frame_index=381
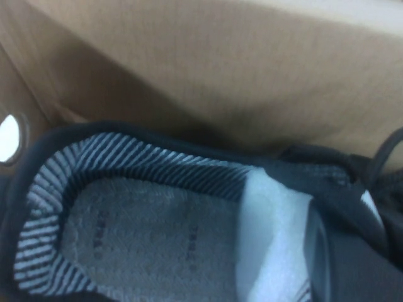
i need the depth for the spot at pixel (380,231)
~0.095 metres

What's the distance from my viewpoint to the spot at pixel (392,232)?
~0.095 metres

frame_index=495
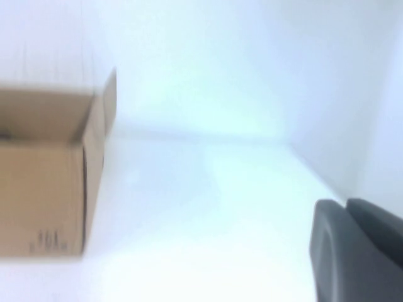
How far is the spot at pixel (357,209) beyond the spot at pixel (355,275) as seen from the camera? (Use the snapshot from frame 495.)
~0.032 metres

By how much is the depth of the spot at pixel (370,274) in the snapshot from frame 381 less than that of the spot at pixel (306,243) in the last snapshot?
0.356 metres

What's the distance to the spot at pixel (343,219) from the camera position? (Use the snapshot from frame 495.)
~0.100 metres

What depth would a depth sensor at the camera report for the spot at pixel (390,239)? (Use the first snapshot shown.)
~0.092 metres

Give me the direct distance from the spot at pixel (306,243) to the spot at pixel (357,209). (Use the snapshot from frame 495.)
~0.344 metres

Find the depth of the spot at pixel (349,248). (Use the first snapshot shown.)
~0.087 metres

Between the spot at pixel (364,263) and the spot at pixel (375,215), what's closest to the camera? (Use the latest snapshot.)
The spot at pixel (364,263)

